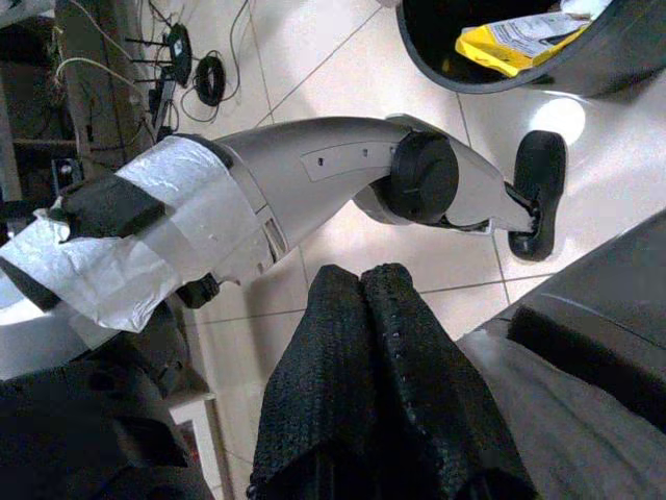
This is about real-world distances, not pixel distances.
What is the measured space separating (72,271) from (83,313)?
0.020 metres

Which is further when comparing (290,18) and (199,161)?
(290,18)

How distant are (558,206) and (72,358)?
659 millimetres

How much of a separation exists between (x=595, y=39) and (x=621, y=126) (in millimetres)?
264

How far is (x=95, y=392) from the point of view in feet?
0.576

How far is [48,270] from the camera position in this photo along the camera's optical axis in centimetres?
18.7

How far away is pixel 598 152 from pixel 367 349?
2.170 feet

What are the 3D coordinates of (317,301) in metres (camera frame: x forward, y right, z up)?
(0.080, -0.003, -0.011)

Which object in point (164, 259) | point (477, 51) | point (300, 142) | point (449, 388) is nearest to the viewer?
point (449, 388)

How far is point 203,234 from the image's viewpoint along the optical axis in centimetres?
22.1

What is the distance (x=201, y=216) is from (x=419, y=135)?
0.220m

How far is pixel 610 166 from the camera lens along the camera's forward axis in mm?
584

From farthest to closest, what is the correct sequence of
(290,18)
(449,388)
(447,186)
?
(290,18)
(447,186)
(449,388)

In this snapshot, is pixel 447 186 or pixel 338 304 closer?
pixel 338 304

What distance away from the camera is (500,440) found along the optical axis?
58 mm

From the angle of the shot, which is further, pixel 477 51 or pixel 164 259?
pixel 477 51

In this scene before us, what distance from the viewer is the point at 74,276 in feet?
0.620

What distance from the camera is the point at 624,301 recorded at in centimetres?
12.2

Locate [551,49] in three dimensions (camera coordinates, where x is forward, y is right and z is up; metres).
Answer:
(0.498, 0.261, 0.233)

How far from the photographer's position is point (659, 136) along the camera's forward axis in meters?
0.534

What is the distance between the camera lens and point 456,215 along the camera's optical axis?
450 mm

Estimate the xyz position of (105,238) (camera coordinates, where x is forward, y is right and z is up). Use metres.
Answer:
(0.196, -0.107, 0.003)

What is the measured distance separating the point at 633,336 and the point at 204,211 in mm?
189
